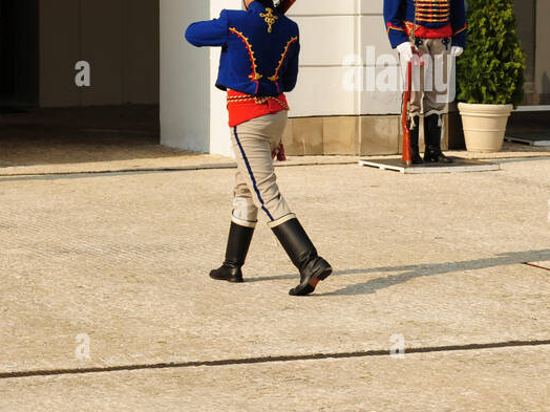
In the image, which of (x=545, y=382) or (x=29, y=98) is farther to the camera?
(x=29, y=98)

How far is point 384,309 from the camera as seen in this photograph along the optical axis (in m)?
8.98

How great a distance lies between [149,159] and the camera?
1570 cm

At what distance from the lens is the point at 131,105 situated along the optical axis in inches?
829

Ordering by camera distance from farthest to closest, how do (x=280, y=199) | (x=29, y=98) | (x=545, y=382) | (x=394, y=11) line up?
(x=29, y=98) > (x=394, y=11) > (x=280, y=199) > (x=545, y=382)

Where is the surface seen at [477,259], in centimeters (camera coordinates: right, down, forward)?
(113, 30, 1043)

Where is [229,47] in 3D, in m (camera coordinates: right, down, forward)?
(-0.23, -0.81, 9.59)

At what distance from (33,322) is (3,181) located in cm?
561

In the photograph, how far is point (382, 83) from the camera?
15772 millimetres

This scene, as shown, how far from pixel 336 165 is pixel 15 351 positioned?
741cm

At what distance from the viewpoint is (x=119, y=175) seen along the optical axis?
48.1ft

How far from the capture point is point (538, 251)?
1068cm

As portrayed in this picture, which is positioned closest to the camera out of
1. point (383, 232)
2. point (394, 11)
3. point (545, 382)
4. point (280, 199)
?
point (545, 382)

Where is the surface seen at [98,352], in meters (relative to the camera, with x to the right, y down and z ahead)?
(-0.75, 0.62, 8.08)

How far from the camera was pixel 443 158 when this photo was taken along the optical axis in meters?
15.0

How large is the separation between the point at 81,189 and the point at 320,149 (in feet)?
8.86

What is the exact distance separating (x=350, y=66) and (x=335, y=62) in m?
0.13

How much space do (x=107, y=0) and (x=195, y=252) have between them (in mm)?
10705

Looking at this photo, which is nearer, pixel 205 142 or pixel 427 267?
pixel 427 267

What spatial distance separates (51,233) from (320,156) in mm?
4555

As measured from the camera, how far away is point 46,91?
68.7ft

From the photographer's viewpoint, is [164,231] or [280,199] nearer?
[280,199]

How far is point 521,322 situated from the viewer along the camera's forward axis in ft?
28.3
